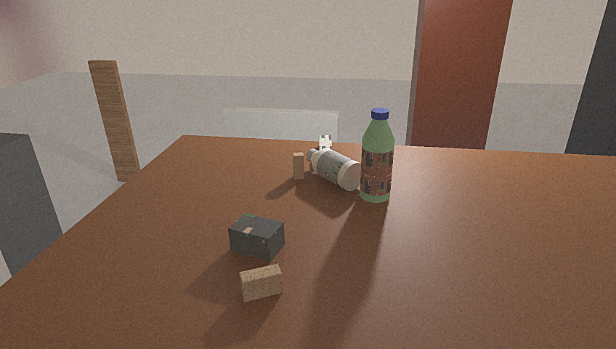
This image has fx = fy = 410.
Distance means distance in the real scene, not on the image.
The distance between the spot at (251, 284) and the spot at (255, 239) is 0.087 m.
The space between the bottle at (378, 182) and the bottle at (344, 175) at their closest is 0.011 m.
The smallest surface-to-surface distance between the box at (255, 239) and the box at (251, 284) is 0.046 m.
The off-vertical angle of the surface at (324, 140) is 90°.
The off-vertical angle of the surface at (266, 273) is 88°.
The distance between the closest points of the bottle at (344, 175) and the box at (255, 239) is 0.184 m.
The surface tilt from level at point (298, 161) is 90°.
